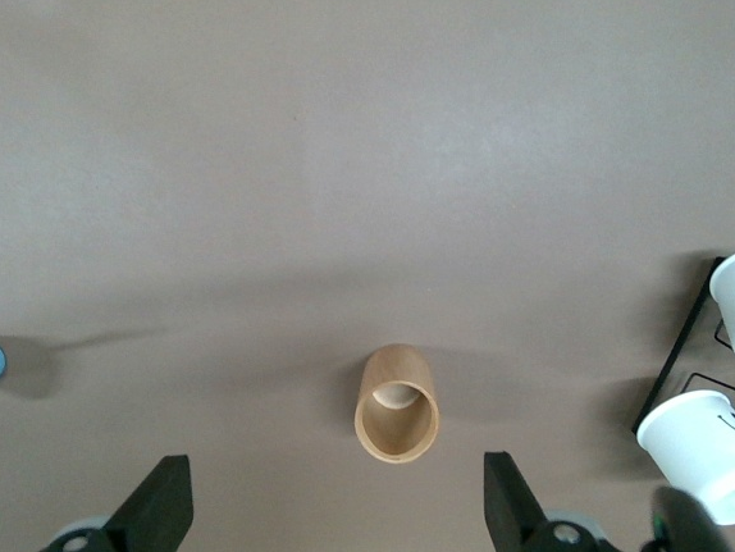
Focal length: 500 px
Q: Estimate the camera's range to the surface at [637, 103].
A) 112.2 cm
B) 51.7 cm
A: B)
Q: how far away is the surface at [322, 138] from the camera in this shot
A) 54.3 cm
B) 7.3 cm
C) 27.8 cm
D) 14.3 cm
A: A)
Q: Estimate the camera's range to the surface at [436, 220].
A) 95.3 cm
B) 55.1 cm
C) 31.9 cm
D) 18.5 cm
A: B)
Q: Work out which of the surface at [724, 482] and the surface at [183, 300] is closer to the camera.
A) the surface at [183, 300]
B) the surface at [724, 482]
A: B)
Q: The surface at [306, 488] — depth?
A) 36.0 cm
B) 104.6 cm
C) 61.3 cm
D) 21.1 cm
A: C)
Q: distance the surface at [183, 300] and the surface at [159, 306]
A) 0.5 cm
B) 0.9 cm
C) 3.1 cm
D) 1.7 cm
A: C)
